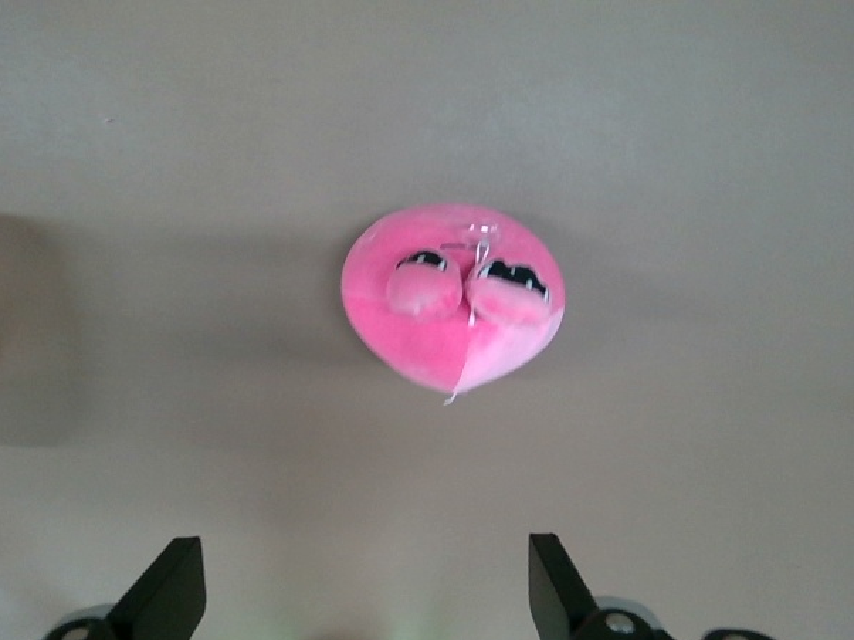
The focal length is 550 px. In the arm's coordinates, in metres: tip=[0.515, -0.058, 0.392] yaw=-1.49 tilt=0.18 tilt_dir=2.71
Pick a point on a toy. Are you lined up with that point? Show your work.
Toy: at (454, 290)
Where the gripper would land: (414, 337)
Error right in the image ≈ 0.027 m
Error up in the image ≈ 0.041 m
Image right, in the arm's axes = (cos(yaw), sin(yaw)) = (cos(-1.49), sin(-1.49)) = (0.081, -0.997)
Image up, in the arm's axes = (-sin(yaw), cos(yaw)) = (0.997, 0.081)
Move = error right × image right + error up × image up = 0.027 × (0.081, -0.997) + 0.041 × (0.997, 0.081) = (0.043, -0.024) m
Target = tip + move = (0.515, -0.058) + (0.043, -0.024) = (0.558, -0.082) m
Length of the move = √(0.043² + (-0.024)²) = 0.049 m
Lined up (within 0.02 m)? 0.049 ≥ 0.02, so no
